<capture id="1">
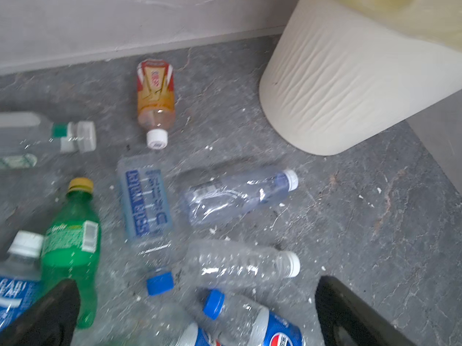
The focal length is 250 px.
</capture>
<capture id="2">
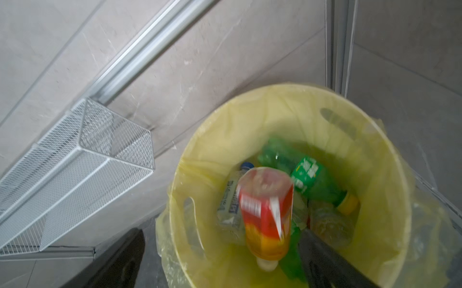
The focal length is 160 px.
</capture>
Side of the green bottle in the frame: right.
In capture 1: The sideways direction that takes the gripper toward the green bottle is left.
